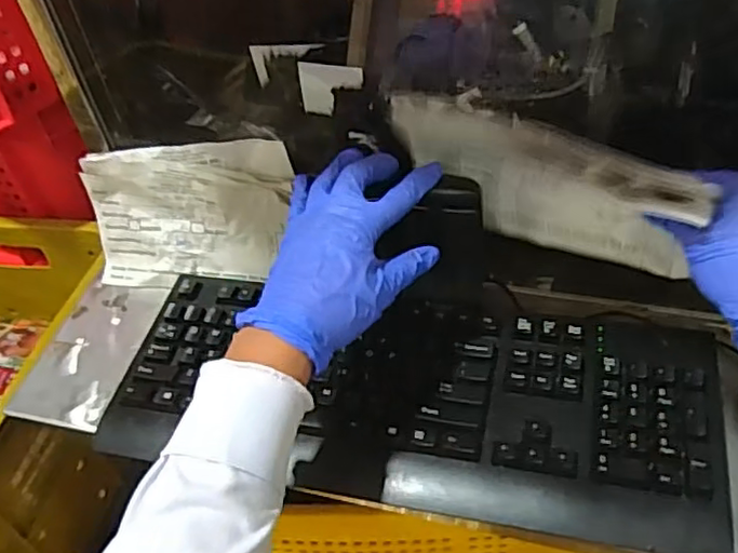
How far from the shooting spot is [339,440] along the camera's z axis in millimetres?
479

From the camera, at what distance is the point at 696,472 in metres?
0.419

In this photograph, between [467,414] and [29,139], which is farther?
[29,139]

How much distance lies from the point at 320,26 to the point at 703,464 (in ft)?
2.681

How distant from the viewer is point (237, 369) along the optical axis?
0.363m

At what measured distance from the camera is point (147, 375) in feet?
1.771

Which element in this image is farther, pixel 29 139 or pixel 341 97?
pixel 29 139

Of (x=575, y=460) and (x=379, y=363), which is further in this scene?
(x=379, y=363)

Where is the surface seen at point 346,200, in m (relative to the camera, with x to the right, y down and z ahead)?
(-0.014, -0.049, 0.424)

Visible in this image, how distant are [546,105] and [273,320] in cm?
23.6

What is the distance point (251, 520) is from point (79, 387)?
31.5 centimetres

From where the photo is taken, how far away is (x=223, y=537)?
33.0 centimetres

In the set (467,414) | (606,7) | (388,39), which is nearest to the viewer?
(467,414)

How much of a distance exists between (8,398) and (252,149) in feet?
1.012

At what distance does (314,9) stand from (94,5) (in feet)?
1.537

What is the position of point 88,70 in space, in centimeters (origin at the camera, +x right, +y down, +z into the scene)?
(-23.6, -17.4, 57.0)

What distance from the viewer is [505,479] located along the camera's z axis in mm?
447

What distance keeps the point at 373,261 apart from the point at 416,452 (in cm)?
14.8

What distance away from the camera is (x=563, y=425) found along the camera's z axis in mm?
458

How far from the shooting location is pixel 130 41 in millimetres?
603

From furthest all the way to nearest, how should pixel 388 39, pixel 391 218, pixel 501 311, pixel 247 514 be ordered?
1. pixel 388 39
2. pixel 501 311
3. pixel 391 218
4. pixel 247 514

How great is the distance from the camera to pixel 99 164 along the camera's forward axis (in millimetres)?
607

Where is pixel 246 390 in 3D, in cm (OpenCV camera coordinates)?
(-6.3, 6.0, 35.4)
